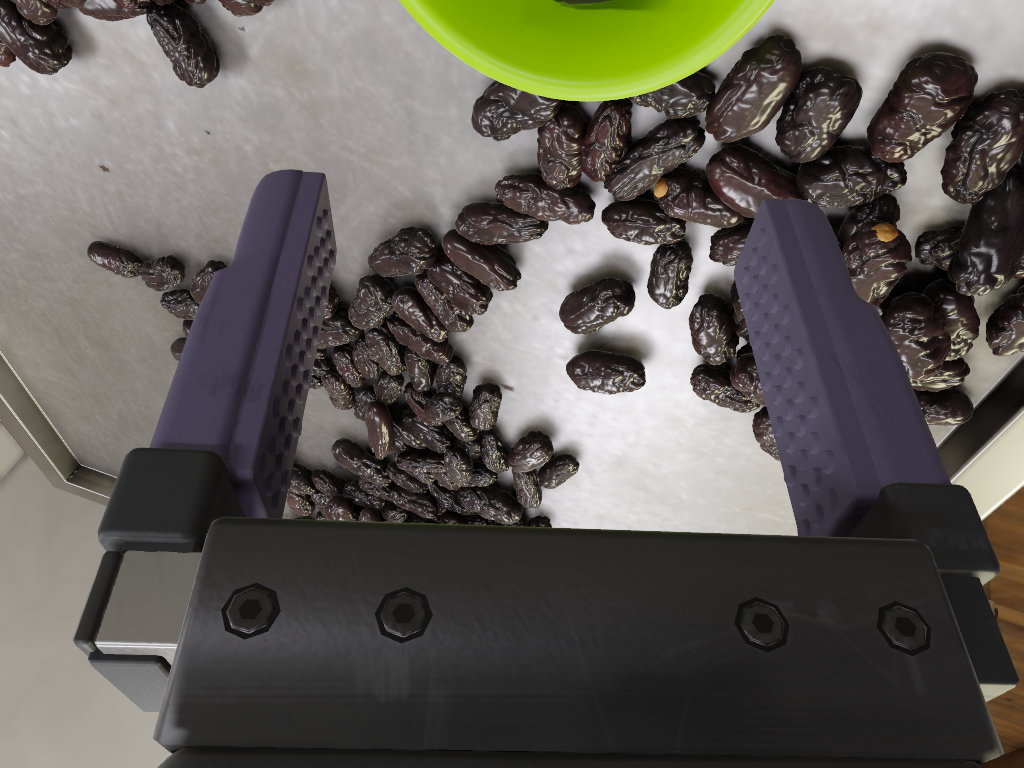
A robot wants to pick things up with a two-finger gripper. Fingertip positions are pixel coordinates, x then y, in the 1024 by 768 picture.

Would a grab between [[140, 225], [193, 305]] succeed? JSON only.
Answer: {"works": false, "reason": "blocked"}

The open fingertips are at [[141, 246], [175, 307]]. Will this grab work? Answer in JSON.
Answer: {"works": false, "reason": "blocked"}

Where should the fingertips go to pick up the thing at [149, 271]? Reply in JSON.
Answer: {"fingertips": [[92, 220], [127, 279]]}

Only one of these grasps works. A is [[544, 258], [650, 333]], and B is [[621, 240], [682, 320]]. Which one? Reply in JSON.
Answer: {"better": "A", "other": "misses"}

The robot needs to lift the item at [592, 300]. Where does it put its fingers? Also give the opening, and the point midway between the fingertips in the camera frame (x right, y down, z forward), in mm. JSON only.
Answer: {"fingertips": [[567, 268], [627, 323]], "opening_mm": 44, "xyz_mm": [44, -44, 390]}

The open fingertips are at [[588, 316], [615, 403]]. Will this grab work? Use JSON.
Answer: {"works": false, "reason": "blocked"}

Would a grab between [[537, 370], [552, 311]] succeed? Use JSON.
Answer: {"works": false, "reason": "misses"}

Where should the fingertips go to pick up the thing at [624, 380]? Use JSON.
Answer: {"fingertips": [[554, 356], [662, 367]]}

